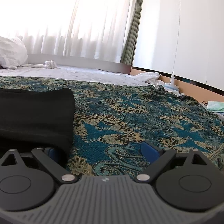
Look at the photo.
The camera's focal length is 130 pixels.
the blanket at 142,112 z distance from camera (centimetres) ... 34
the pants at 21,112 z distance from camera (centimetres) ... 18
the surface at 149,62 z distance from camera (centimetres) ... 136
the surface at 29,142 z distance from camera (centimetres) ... 11
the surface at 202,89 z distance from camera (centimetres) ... 77
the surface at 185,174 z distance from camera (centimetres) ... 5
